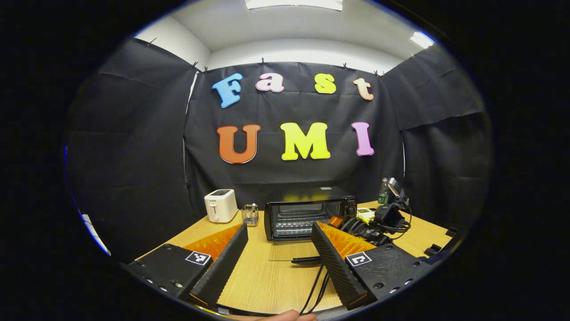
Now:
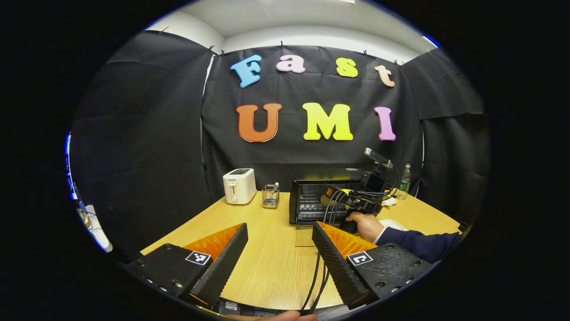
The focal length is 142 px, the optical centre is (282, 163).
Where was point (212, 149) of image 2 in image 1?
[195, 169]
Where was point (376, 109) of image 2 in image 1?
[353, 124]
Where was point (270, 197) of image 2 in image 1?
[249, 216]
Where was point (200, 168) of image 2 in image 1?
[184, 187]
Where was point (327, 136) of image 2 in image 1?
[304, 156]
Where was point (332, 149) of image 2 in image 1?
[310, 167]
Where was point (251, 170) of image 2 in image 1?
[231, 191]
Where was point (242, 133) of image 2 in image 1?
[222, 154]
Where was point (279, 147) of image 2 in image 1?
[259, 167]
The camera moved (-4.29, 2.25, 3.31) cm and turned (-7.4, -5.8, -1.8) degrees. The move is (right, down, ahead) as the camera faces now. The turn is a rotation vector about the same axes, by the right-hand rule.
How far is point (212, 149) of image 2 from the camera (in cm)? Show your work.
Same point in image 1: (195, 169)
Lens distortion: too large to triangulate
Depth by eye ≈ 90.8 cm
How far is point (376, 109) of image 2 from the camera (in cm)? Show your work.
Same point in image 1: (353, 124)
Lens distortion: too large to triangulate
Depth by eye ≈ 78.4 cm
